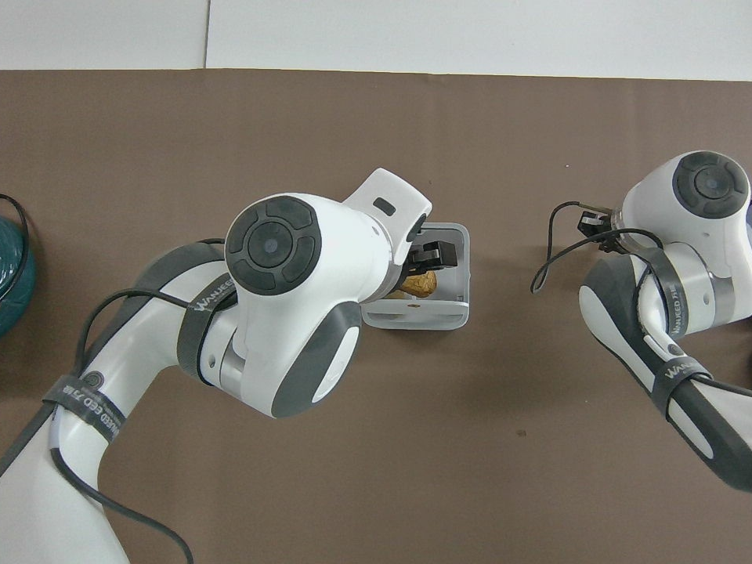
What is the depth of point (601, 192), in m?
0.90
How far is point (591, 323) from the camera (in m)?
0.57
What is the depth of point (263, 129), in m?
0.92
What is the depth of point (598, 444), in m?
0.85
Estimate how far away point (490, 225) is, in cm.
89.3
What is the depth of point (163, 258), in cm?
43.2
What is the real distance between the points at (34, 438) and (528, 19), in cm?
93.3
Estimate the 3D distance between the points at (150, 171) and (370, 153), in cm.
36.7
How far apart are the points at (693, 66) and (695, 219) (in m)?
0.57
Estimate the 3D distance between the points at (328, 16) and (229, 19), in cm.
17.2
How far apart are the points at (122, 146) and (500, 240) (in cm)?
65.3
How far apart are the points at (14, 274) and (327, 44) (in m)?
0.61
